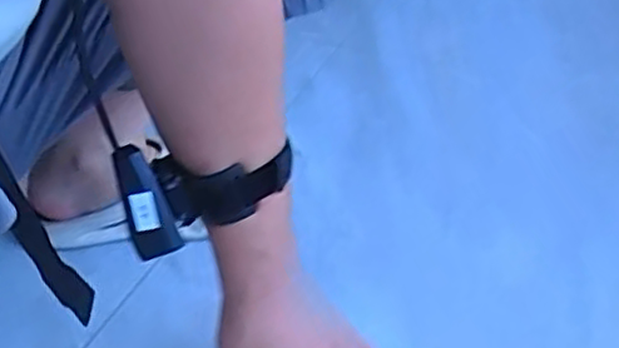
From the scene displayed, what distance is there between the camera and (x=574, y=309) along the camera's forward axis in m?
0.679

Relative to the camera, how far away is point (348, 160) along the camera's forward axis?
0.858 meters

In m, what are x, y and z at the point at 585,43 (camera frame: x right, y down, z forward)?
(0.407, -0.193, 1.060)

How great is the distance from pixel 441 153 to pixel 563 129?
0.156 meters

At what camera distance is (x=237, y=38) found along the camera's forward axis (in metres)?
0.395

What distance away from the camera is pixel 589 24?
110.8cm

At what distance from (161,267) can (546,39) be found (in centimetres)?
67.5

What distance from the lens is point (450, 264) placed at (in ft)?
2.335

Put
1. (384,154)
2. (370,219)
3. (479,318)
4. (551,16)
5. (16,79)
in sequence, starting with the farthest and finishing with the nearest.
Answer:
1. (551,16)
2. (384,154)
3. (370,219)
4. (479,318)
5. (16,79)

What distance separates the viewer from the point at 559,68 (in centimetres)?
101.4

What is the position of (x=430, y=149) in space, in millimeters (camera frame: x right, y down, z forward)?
(143, -30, 861)

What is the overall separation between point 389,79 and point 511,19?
10.67 inches

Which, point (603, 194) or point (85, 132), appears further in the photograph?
point (603, 194)

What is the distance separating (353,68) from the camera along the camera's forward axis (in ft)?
3.312

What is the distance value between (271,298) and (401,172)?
37.5 centimetres

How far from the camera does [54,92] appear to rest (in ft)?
1.768

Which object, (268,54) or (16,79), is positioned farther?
(16,79)

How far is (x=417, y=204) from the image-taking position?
0.785 meters

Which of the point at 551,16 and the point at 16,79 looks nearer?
the point at 16,79

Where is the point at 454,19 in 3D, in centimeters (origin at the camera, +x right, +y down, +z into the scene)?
(22.1, -23.6, 109.7)

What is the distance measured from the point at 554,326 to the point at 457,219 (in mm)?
151

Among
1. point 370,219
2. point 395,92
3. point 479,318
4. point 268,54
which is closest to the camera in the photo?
point 268,54

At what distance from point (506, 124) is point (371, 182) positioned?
0.636 ft
